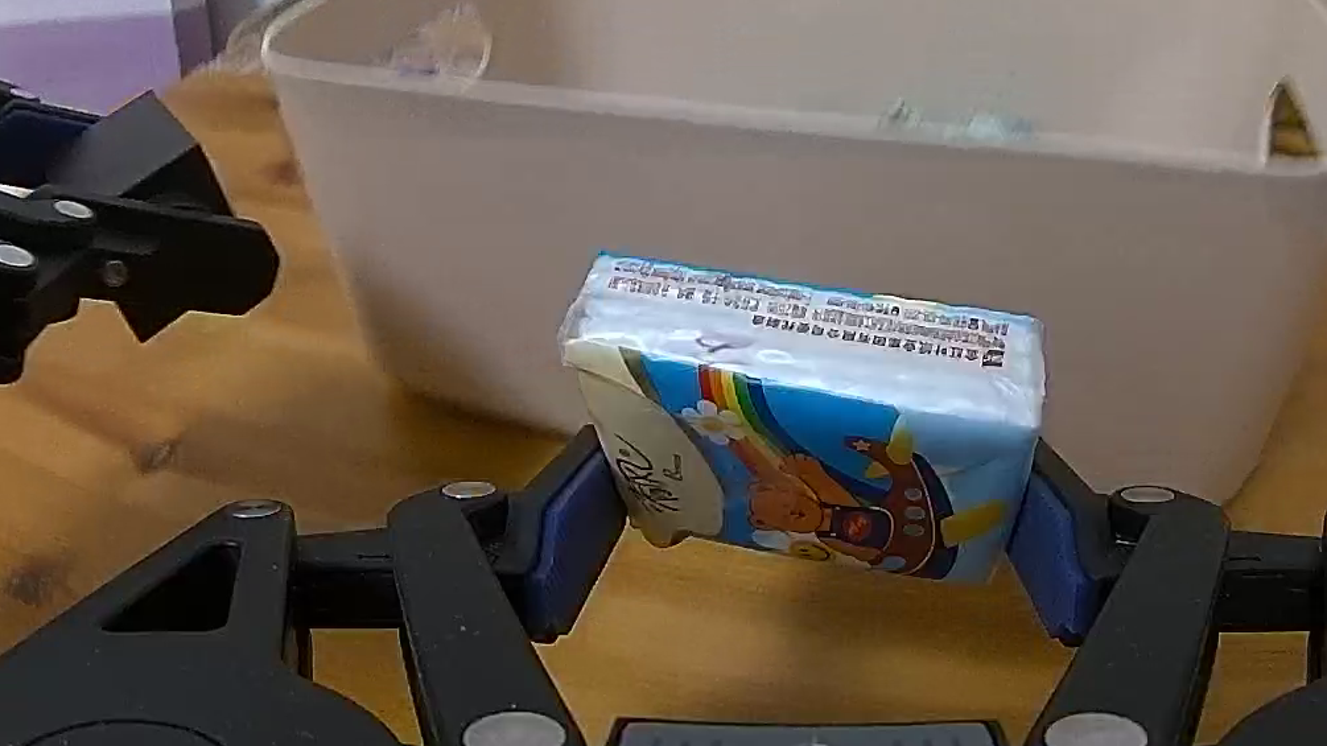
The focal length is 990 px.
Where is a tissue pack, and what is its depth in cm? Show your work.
Pixel: (757, 412)
Edges: (582, 391), (1030, 458)
Apparent span = √((1030 − 582)² + (458 − 391)²) = 453 px
Real span ≈ 5.6 cm
Depth = focal length × real span ÷ apparent span = 990 × 5.6 ÷ 453 = 12.2 cm
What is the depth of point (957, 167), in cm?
18.8
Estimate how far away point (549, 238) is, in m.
0.223
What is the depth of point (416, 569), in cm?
8.0
